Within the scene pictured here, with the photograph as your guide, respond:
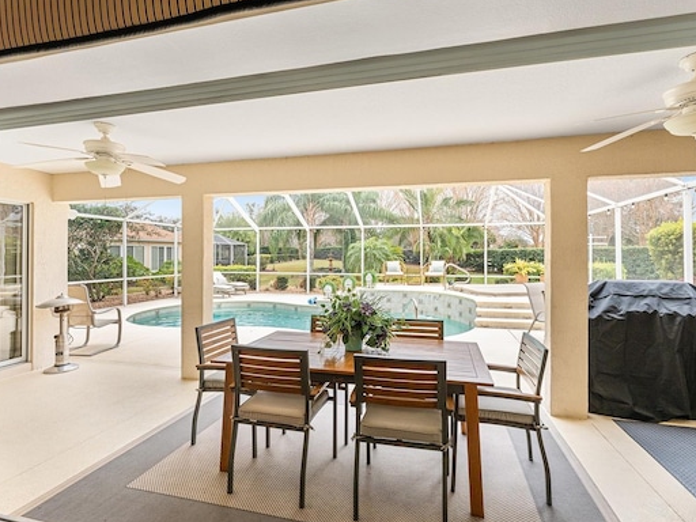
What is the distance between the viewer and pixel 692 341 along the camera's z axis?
3315 mm

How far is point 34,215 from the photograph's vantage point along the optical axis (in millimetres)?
4899

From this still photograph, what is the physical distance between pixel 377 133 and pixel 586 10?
86.2 inches

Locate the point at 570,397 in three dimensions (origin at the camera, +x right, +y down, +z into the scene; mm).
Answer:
(1996, 1222, 3527)

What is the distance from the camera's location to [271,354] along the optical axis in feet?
7.74

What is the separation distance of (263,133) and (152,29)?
223 centimetres

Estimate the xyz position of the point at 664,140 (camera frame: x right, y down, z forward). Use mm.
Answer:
(2638, -1007, 3220)

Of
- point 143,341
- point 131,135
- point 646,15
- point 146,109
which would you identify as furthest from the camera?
point 143,341

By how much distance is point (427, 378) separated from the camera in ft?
6.96

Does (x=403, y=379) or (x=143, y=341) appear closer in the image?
(x=403, y=379)

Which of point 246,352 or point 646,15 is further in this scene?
point 246,352

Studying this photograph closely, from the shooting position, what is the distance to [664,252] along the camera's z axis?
4.99 m

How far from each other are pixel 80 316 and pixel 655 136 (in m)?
7.16

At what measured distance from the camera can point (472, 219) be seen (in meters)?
12.0

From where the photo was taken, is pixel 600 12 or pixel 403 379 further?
pixel 403 379

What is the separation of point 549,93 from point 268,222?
36.8 feet

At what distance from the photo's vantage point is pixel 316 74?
1500mm

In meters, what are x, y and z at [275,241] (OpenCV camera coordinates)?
(-2.22, -0.62, 11.97)

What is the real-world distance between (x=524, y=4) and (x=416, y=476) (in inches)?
104

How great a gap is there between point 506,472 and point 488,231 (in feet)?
31.8

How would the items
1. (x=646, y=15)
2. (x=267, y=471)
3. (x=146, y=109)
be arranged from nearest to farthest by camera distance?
(x=646, y=15) → (x=146, y=109) → (x=267, y=471)

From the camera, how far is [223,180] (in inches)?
173

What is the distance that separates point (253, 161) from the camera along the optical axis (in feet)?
14.0
